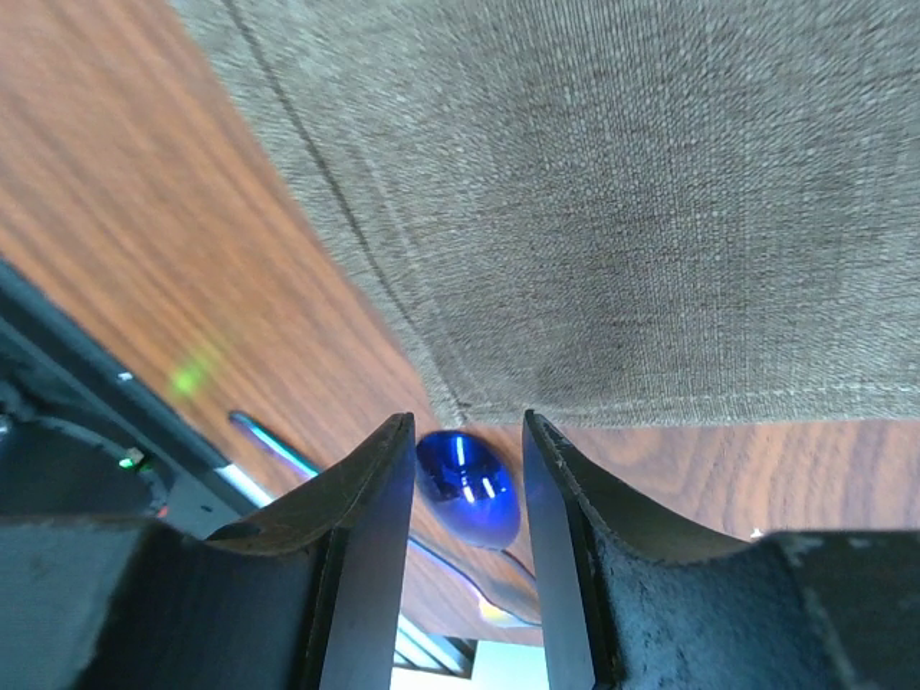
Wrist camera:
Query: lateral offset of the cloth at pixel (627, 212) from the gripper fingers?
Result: 34mm right
